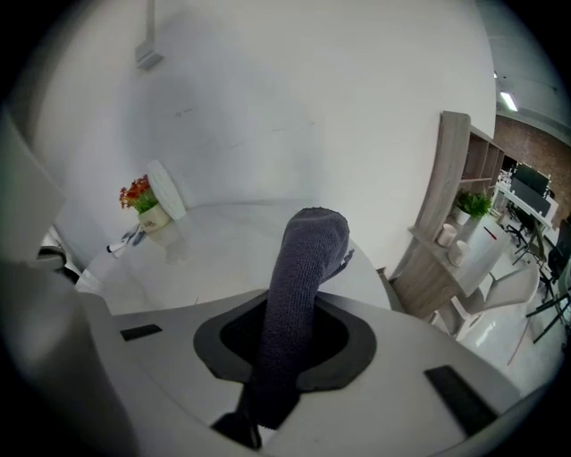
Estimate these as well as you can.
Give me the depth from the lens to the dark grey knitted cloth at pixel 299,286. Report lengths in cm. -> Close to 8.0 cm.
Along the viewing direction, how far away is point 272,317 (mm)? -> Its depth is about 76 mm.
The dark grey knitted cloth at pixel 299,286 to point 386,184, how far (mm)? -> Roughly 584 mm in a straight line.
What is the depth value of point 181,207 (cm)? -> Close to 41.2 cm.
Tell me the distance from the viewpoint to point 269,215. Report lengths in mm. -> That's 334 mm.
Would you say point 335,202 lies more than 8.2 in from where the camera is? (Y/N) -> Y.
